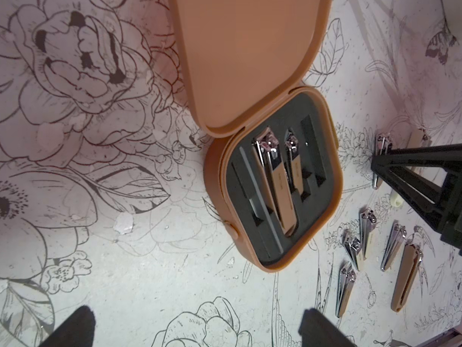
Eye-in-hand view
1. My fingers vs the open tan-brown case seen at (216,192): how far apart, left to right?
right by 1 cm
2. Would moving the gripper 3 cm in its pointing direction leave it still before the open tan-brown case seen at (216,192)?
yep
